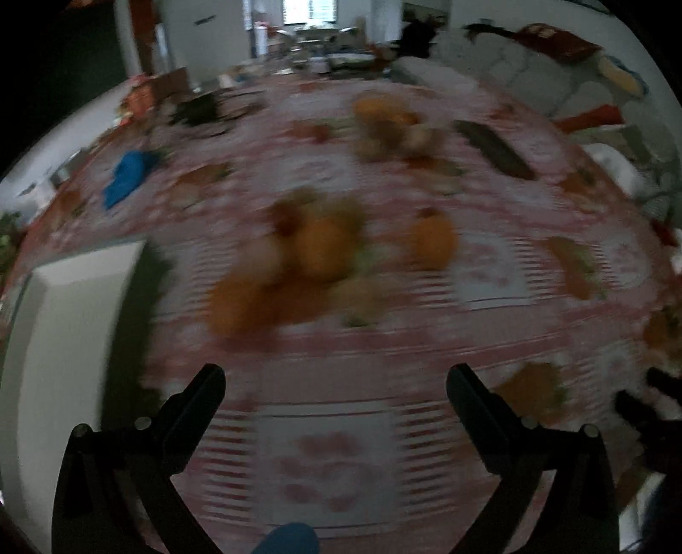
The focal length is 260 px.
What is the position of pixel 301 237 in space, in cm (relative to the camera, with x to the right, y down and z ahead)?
(-2.2, -2.3, 14.8)

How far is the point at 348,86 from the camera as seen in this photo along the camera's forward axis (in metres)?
0.46

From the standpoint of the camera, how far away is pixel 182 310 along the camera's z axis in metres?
0.15

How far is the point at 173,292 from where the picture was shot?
15.8cm

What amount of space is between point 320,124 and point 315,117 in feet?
0.11

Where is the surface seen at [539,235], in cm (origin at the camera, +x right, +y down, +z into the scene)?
(19.6, -4.4, 20.4)

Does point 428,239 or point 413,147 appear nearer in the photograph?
point 428,239

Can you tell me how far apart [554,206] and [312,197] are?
0.961ft

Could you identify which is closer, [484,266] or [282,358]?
[282,358]

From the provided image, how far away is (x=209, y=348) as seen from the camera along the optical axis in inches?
5.35

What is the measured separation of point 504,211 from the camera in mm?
221

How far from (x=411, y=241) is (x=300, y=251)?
8.6 cm

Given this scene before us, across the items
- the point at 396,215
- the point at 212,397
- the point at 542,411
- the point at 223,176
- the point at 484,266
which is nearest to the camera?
the point at 212,397

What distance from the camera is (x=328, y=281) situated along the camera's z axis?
0.523 feet

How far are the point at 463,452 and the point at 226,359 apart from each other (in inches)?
5.49

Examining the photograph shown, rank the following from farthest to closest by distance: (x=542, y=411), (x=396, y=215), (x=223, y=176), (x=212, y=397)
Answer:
1. (x=223, y=176)
2. (x=396, y=215)
3. (x=542, y=411)
4. (x=212, y=397)

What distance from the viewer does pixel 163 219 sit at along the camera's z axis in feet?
0.67

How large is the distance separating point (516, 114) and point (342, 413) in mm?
582

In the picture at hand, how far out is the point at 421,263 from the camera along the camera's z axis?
17.5cm

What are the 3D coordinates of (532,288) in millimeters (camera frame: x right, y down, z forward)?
(150, 7, 166)

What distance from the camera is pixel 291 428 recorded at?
114 millimetres

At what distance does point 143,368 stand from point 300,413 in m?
0.10

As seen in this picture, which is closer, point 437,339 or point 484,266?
point 437,339
